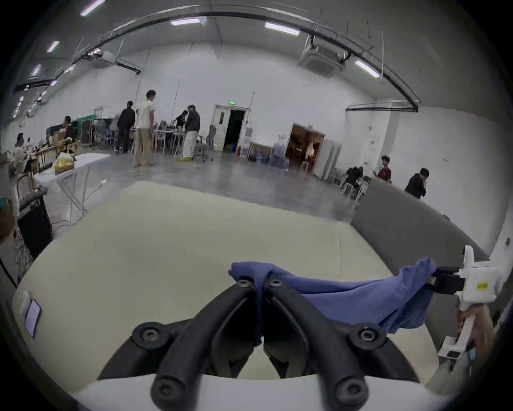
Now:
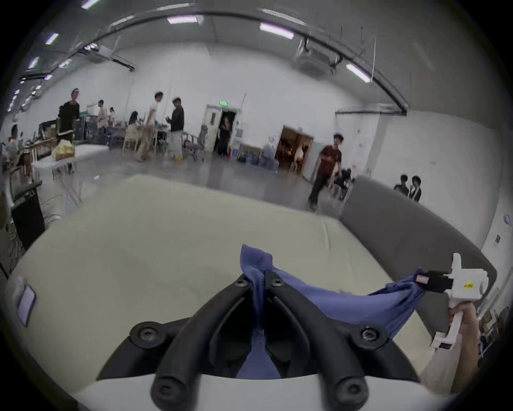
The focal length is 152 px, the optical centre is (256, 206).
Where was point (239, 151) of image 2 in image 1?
[249, 150]
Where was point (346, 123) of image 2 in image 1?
[356, 120]
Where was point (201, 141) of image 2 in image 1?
[210, 141]
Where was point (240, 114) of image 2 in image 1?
[249, 113]
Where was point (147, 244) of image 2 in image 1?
[143, 255]
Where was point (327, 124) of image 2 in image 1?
[337, 121]
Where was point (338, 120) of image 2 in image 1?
[349, 116]
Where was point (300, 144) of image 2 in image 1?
[310, 141]
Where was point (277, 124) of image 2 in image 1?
[287, 123]
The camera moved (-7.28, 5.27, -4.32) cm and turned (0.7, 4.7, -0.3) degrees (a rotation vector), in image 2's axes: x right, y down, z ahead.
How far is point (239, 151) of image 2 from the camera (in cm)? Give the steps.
Match in image 1: (249, 150)
Lens distortion: small
With the camera's turn undone = (249, 150) rotated by (-0.7, -4.7, 0.3) degrees = (237, 152)
Parallax in x = 237 − 239 = -2 px, too small to triangulate
Depth by eye ≈ 602.3 cm
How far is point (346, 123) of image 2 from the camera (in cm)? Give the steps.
Match in image 1: (356, 120)
Lens distortion: too large to triangulate
Depth by eye ≈ 620.1 cm
